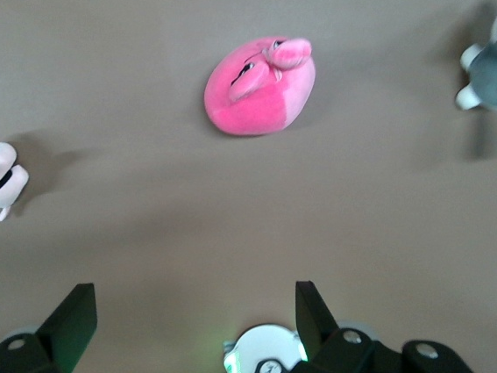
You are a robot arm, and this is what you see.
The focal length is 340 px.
Q1. If the image were spun half a turn in its own plane, would the pink toy lie to the right or left of the grey-and-white plush animal?
a. right
b. left
A1. a. right

Q2. In a left-right mirrored copy of the photo, which side of the grey-and-white plush animal is the pink toy on, right or left?
a. left
b. right
A2. b. right

